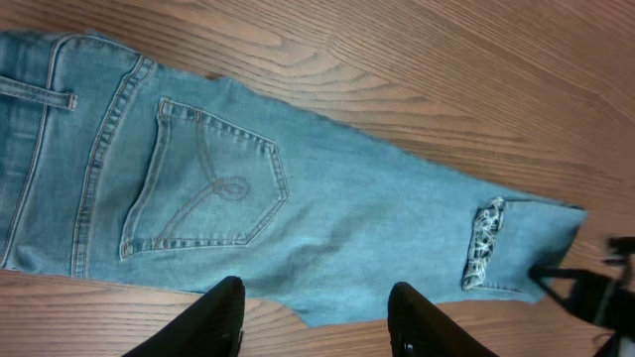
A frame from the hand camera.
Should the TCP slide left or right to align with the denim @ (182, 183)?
left

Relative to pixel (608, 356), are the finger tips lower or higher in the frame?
higher

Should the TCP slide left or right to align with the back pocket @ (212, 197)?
left

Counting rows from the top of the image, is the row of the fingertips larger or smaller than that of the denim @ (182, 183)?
larger

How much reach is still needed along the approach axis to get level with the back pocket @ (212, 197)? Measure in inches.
7.8 in

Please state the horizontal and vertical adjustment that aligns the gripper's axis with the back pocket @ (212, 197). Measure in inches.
4.0 in to the left; 3.1 in down

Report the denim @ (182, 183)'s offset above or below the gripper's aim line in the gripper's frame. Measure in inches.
2.4 in down

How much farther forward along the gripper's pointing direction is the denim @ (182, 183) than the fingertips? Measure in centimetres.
19.0 cm

